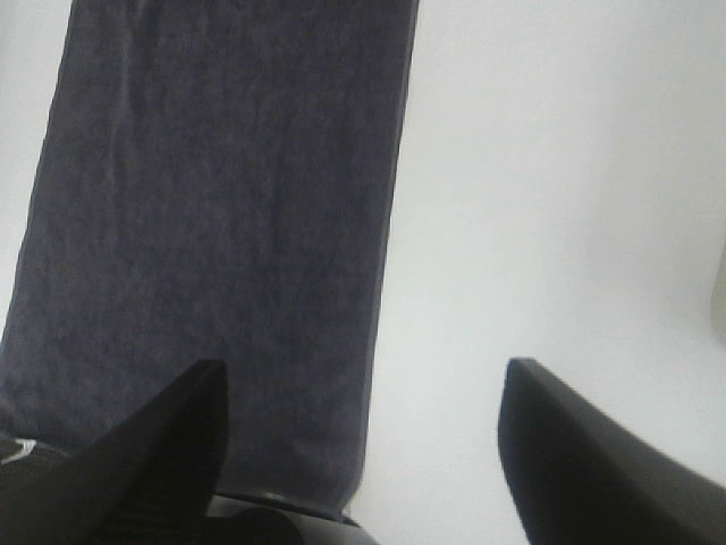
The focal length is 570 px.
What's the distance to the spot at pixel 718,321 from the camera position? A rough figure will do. I'd say 0.38 meters.
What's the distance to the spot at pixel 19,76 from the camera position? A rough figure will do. I'd say 0.53 meters.
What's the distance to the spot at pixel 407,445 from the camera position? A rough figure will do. I'd say 0.43 meters.
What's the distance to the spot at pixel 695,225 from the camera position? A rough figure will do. I'd say 0.41 meters.
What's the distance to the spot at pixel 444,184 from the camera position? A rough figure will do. I'd say 0.44 meters.
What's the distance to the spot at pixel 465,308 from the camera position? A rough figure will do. I'd say 0.43 meters.
